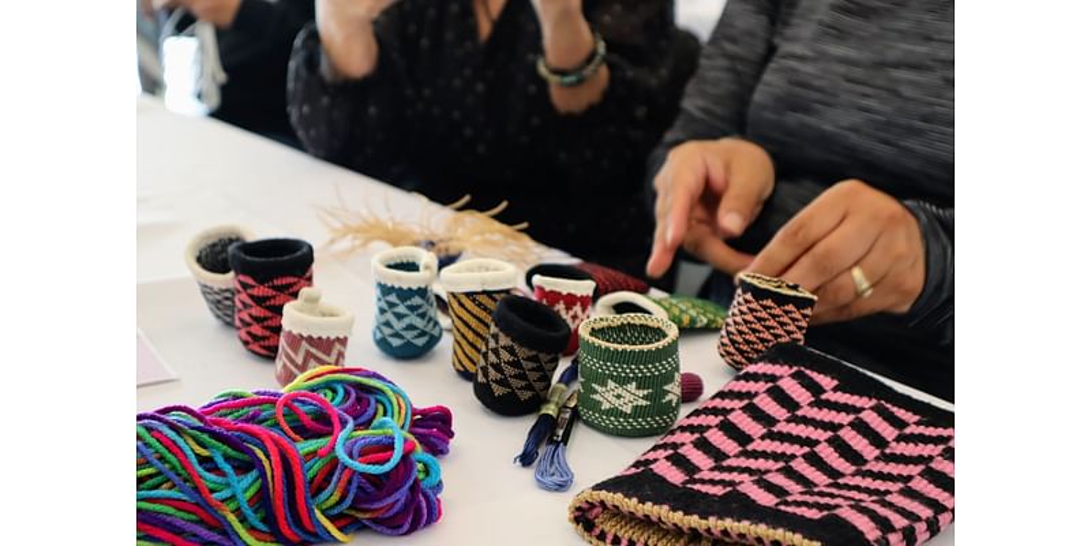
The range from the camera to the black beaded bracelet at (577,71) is 1.5 m.
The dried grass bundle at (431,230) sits 1.2 m from the camera.
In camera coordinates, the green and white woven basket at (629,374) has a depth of 0.8 m.
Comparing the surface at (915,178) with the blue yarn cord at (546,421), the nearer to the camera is the blue yarn cord at (546,421).
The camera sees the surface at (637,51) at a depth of 1.5 m.
